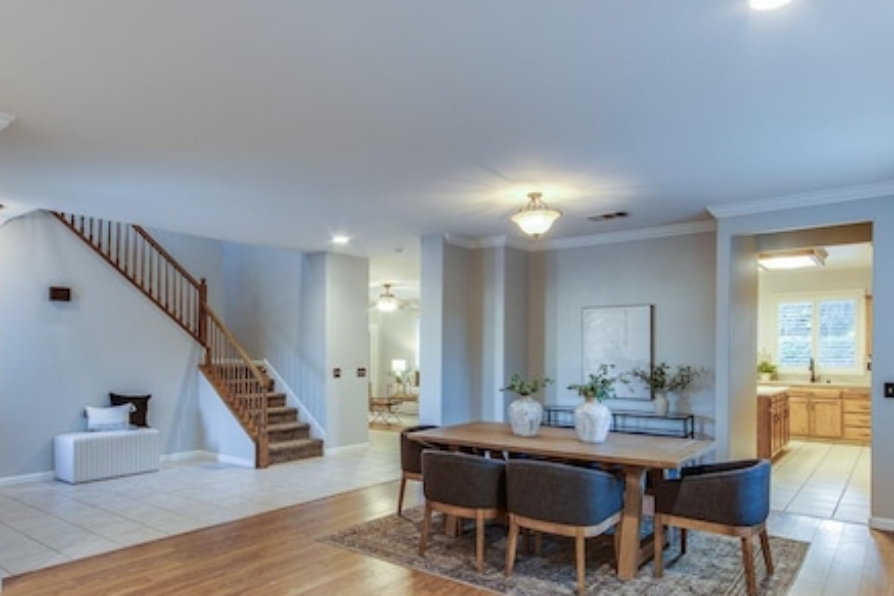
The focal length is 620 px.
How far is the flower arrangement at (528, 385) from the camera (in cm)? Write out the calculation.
Edges: (501, 391), (550, 381)
Real size ≈ 37.0 cm
Size in the image = √((550 - 501)² + (391 - 381)²) = 50 px
Depth = focal length · real size / size in the image = 620 · 37.0 / 50 = 458.8 cm
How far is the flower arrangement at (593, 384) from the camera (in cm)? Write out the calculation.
Edges: (567, 388), (622, 381)
Real size ≈ 38.0 cm
Size in the image = √((622 - 567)² + (388 - 381)²) = 55 px
Depth = focal length · real size / size in the image = 620 · 38.0 / 55 = 428.4 cm
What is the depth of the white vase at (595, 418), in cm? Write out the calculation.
Edges: (593, 398), (593, 444)
Real size ≈ 29.7 cm
Size in the image = 444 - 398 = 46 px
Depth = focal length · real size / size in the image = 620 · 29.7 / 46 = 400.3 cm
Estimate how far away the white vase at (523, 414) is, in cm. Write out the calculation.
Edges: (525, 396), (525, 437)
Real size ≈ 28.6 cm
Size in the image = 437 - 396 = 41 px
Depth = focal length · real size / size in the image = 620 · 28.6 / 41 = 432.5 cm
